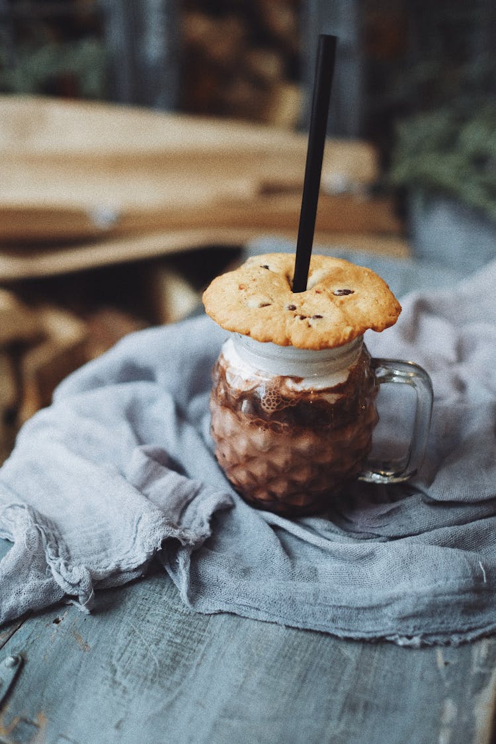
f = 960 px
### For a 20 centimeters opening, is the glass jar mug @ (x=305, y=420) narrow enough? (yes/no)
yes

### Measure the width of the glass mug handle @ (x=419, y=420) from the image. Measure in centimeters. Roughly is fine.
approx. 4 centimeters

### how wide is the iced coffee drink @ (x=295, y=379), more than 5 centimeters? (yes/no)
yes

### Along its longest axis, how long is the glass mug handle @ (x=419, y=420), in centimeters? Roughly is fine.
approx. 7 centimeters

